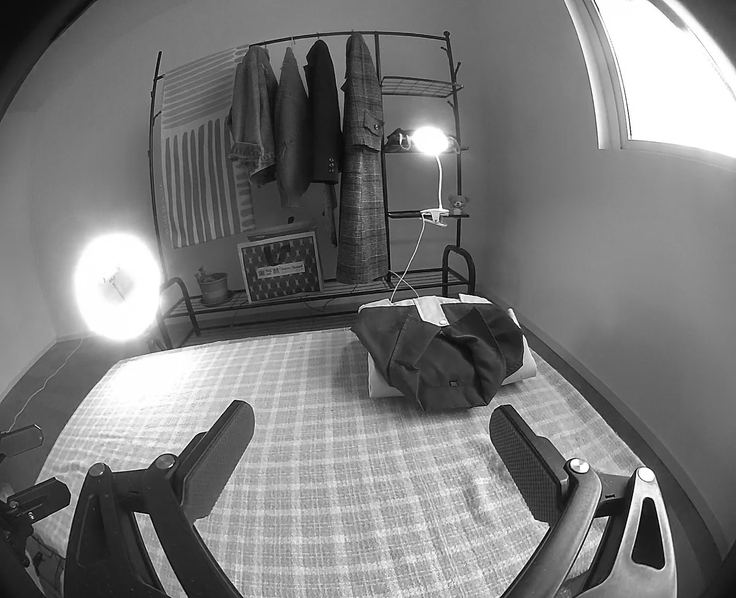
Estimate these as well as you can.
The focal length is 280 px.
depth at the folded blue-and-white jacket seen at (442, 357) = 48 cm.
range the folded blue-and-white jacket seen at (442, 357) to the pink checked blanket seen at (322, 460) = 26 cm.
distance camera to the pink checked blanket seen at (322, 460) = 33 cm.
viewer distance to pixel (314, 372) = 52 cm.
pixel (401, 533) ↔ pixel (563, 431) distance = 29 cm.
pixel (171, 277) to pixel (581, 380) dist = 201 cm.
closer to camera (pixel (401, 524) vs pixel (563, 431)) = Pixel (401, 524).
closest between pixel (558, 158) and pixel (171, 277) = Pixel (558, 158).
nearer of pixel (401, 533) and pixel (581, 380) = Pixel (401, 533).
